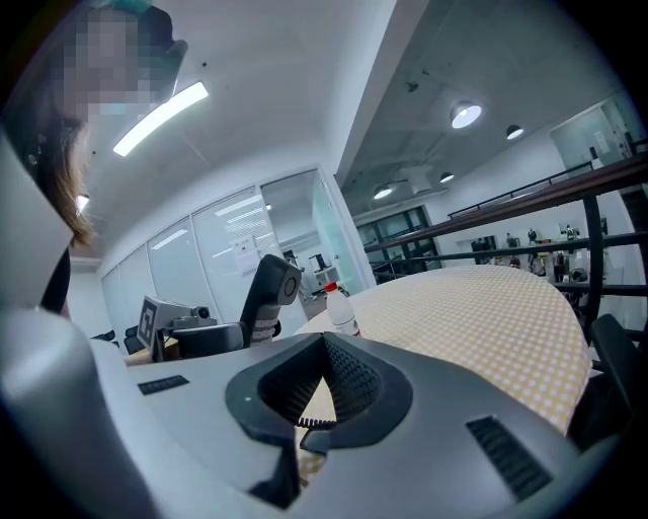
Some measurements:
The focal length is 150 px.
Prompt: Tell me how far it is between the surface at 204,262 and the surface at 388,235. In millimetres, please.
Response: 5341 millimetres

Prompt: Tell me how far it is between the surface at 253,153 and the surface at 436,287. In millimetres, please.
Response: 2695 millimetres

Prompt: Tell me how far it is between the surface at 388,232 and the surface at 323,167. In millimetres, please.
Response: 3975 millimetres

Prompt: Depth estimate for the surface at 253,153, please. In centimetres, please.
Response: 194.4 centimetres

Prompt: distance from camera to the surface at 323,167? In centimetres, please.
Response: 206.7 centimetres

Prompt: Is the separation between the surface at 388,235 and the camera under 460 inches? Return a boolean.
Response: true

